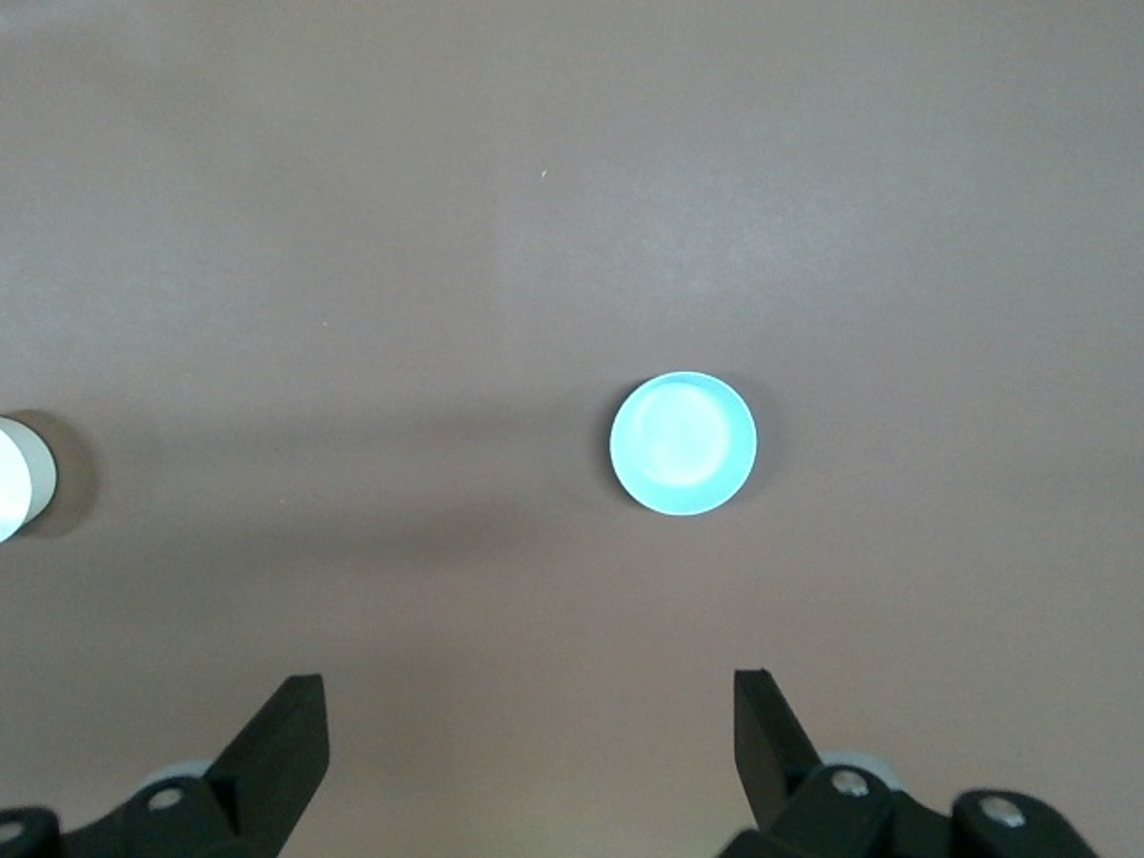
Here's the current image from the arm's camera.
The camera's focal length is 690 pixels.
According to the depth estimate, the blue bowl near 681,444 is 0.606 m from the camera.
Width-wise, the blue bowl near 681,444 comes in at 0.126 m.
